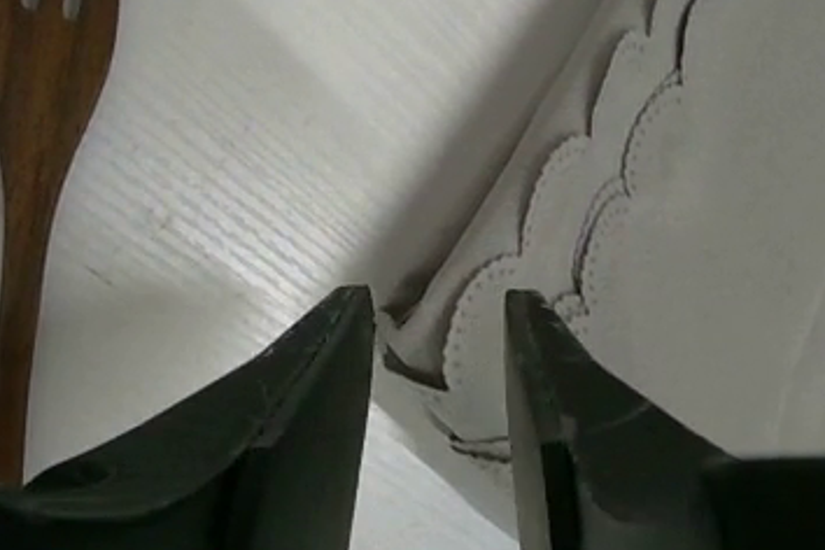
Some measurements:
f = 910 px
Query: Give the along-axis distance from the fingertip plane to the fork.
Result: ~4.2 cm.
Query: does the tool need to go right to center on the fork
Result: No.
